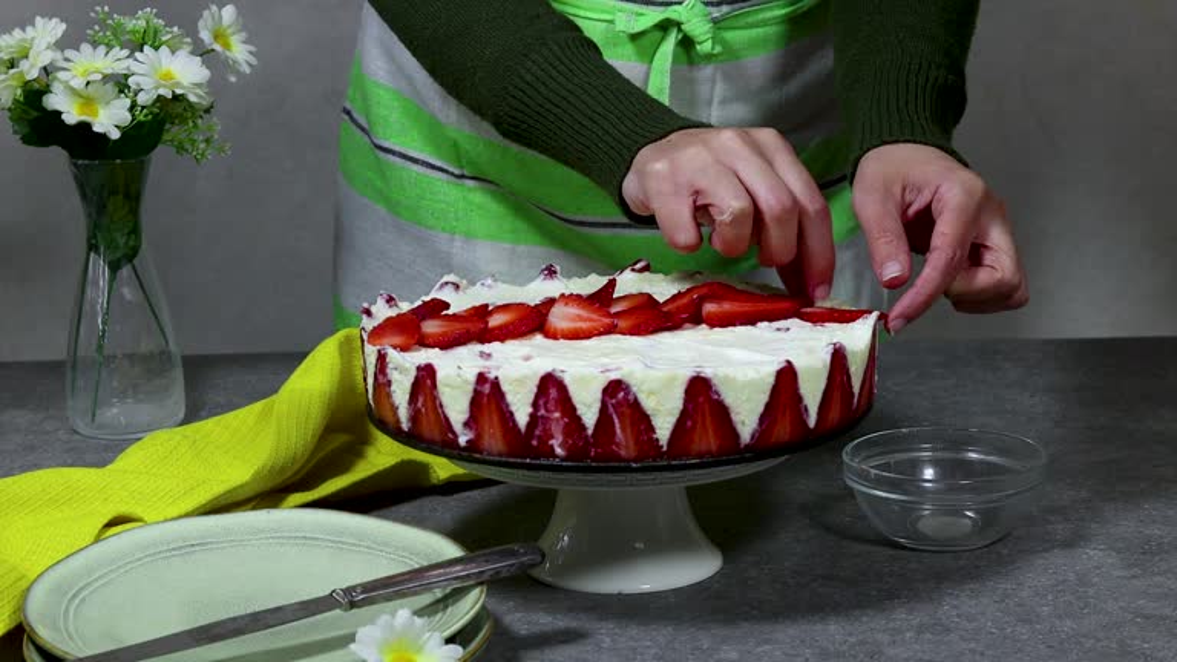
- the sliced strawberry on cake at pixel [578, 319] ↔ the small glass bowl at pixel [944, 485] distance: 0.21 metres.
- camera range gap the glass vase at pixel [118, 314] over the sliced strawberry on cake at pixel [578, 319]: 0.29 metres.
- point [1165, 538] depth (from camera): 1.37 metres.
- depth of the strawberry cake at pixel [613, 367]: 1.24 metres.
- which farther the cake stand at pixel [618, 517] vs point [578, 229]: Point [578, 229].
- lens-to-small glass bowl at pixel [944, 485] distance: 1.33 metres.
- range to point [295, 544]: 1.28 metres.
